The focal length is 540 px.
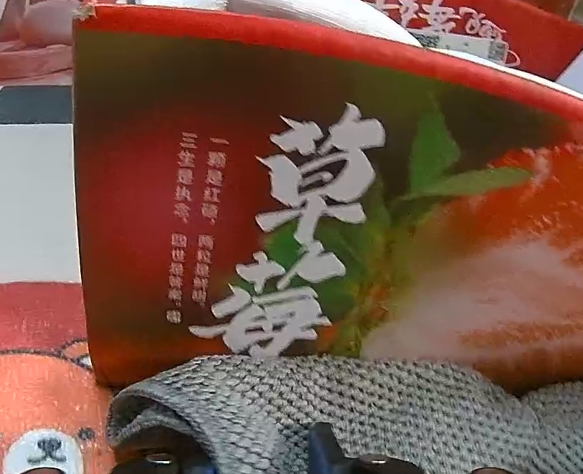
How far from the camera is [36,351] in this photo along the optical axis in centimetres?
18.0

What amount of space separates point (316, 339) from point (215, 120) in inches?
3.15

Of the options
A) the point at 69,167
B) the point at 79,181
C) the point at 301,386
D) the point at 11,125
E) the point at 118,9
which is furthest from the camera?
the point at 11,125

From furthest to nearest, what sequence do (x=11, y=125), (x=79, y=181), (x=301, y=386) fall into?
(x=11, y=125) → (x=301, y=386) → (x=79, y=181)

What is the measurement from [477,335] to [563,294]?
0.111ft

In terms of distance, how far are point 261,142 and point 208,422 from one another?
70 millimetres

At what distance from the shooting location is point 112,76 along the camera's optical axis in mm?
109

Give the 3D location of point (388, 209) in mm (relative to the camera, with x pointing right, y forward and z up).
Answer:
(25, 139, 8)

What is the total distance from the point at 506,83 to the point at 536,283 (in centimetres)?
7.2

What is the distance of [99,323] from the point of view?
15.5 cm

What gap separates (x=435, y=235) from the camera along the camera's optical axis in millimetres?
145

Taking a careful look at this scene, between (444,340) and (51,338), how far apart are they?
143 millimetres

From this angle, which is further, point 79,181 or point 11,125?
point 11,125

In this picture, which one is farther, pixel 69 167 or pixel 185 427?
pixel 69 167

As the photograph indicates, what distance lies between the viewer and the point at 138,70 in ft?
0.359

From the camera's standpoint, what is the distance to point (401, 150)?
0.128 meters

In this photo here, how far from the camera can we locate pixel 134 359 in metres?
0.166

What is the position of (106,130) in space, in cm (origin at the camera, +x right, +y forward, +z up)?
(-4.2, 11.7, 2.5)

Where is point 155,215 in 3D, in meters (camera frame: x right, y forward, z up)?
(-0.034, 0.133, 0.006)

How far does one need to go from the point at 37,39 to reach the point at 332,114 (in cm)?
45.8

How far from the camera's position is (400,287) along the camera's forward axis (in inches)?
6.16

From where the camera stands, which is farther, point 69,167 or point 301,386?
point 69,167

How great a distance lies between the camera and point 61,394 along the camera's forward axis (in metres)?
0.169
